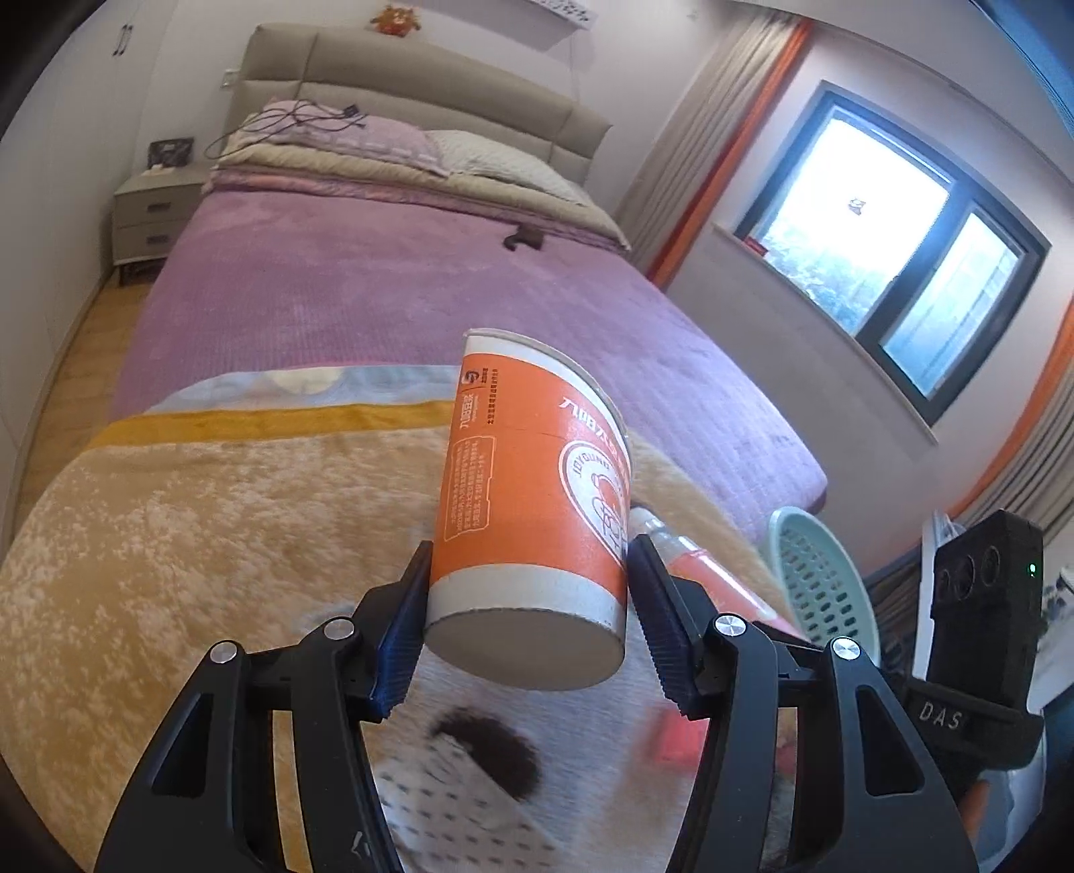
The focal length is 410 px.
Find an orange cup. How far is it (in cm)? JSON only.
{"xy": [527, 592], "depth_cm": 7.9}
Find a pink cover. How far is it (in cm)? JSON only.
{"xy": [274, 280], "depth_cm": 60.2}
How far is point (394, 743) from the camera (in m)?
0.135
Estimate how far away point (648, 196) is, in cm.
216.6
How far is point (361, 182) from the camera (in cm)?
101.0
